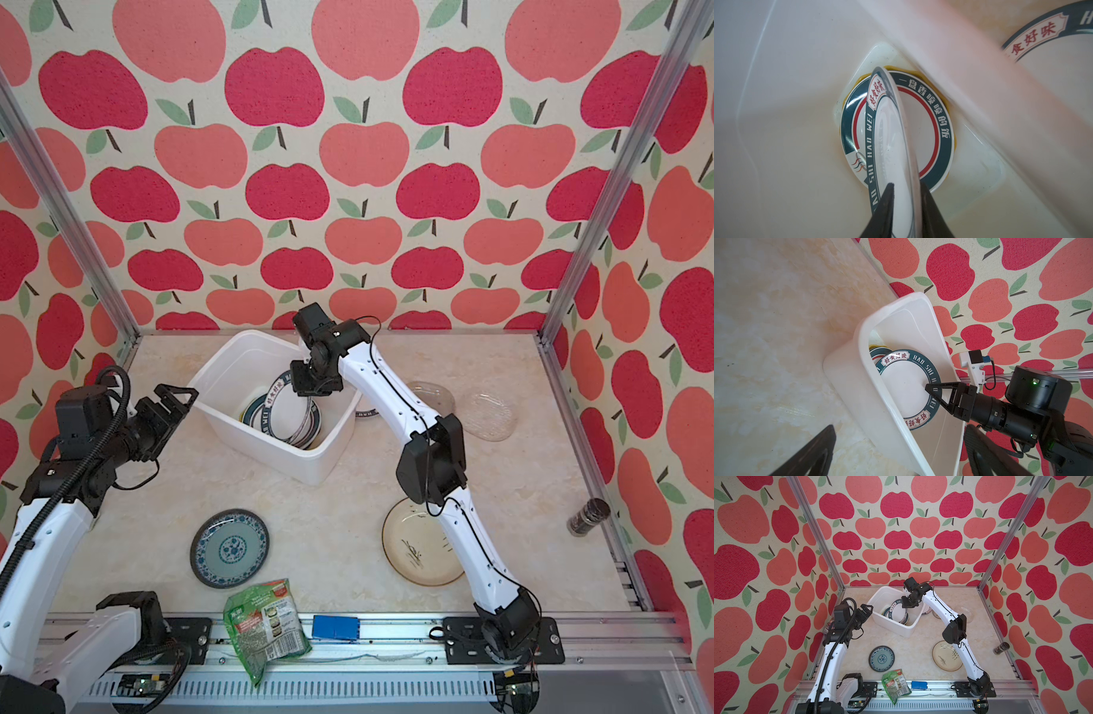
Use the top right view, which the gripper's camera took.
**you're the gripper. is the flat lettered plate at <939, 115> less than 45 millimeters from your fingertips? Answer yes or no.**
no

